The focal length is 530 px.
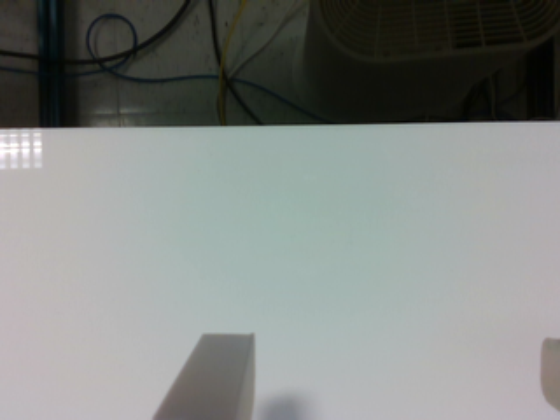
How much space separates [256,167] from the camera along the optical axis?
1.053ft

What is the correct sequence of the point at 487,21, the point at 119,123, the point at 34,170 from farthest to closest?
the point at 119,123 > the point at 487,21 > the point at 34,170

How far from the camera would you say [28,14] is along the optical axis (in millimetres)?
1248

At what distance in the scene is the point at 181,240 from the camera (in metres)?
0.321

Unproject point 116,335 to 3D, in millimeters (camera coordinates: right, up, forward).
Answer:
(-98, -75, 322)

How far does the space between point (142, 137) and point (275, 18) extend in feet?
3.374

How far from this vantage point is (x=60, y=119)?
4.136 ft

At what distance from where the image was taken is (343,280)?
1.055ft

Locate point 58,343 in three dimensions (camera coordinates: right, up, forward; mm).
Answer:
(-132, -80, 322)

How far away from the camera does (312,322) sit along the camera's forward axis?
322 millimetres

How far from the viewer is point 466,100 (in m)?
1.298

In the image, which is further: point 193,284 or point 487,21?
point 487,21

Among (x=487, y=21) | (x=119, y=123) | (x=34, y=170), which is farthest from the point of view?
(x=119, y=123)

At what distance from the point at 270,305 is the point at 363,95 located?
0.759m

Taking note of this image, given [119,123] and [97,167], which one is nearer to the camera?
[97,167]

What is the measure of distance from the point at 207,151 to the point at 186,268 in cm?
7.1

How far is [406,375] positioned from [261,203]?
0.134 m

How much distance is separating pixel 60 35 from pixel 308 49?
650 mm

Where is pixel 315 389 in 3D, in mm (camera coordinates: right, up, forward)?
(21, -108, 323)

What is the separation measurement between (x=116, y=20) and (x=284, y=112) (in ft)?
1.471

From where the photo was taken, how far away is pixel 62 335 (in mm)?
321

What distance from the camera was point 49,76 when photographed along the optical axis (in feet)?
4.117
